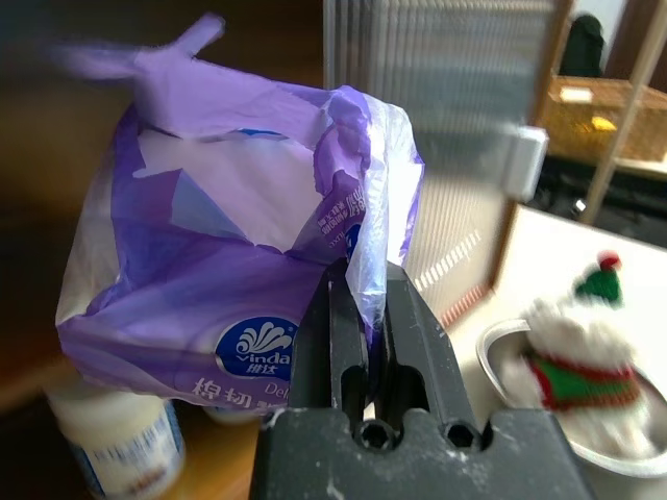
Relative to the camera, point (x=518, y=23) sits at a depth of 11.4 in.
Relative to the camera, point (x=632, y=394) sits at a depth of 12.0 in.
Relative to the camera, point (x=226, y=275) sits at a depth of 4.7 in.
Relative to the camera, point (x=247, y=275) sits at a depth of 4.7 in.
